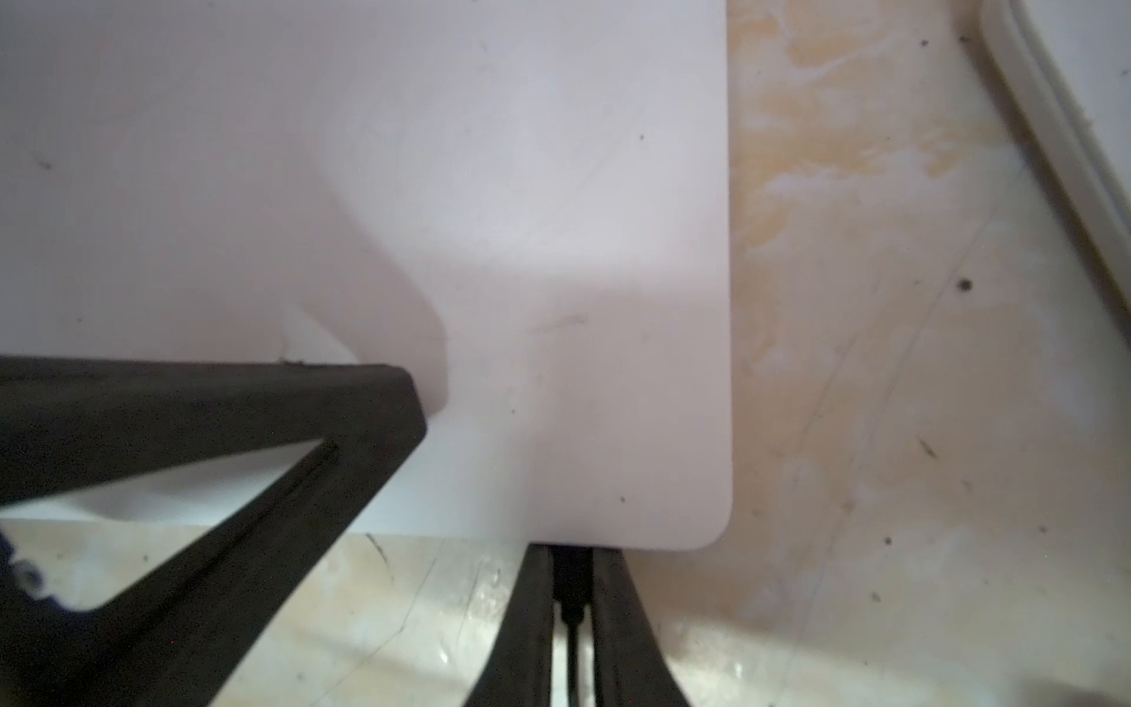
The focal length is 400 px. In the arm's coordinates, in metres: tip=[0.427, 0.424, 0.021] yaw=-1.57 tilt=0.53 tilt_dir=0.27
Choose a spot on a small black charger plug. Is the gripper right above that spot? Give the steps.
Small black charger plug: at (572, 587)
Where the gripper would land: (571, 573)
Error right in the image ~ 0.001 m
Error up in the image ~ -0.001 m
Image right, in the arm's axes = (cos(yaw), sin(yaw)) = (cos(-1.57), sin(-1.57)) = (0.001, -1.000)
Image up, in the arm's axes = (-sin(yaw), cos(yaw)) = (1.000, 0.001)
Move = error right * image right + error up * image up = 0.001 * (0.001, -1.000) + (-0.001) * (1.000, 0.001) = (-0.001, -0.001) m
Goal = tip + move = (0.427, 0.424) + (-0.001, -0.001) = (0.426, 0.423) m
Length of the move = sqrt((-0.001)**2 + (-0.001)**2) = 0.001 m
Lined up (within 0.02 m)? 0.001 < 0.02, so yes
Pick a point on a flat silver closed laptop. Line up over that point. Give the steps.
Flat silver closed laptop: at (552, 245)
Where the gripper would land: (571, 573)
Error right in the image ~ -0.003 m
Error up in the image ~ 0.071 m
Image right, in the arm's axes = (cos(yaw), sin(yaw)) = (cos(-1.57), sin(-1.57)) = (0.001, -1.000)
Image up, in the arm's axes = (-sin(yaw), cos(yaw)) = (1.000, 0.001)
Move = error right * image right + error up * image up = -0.003 * (0.001, -1.000) + 0.071 * (1.000, 0.001) = (0.071, 0.003) m
Goal = tip + move = (0.427, 0.424) + (0.071, 0.003) = (0.498, 0.427) m
Length of the move = sqrt(0.071**2 + 0.003**2) = 0.071 m
Lined up before the move (within 0.02 m)? 0.071 >= 0.02, so no
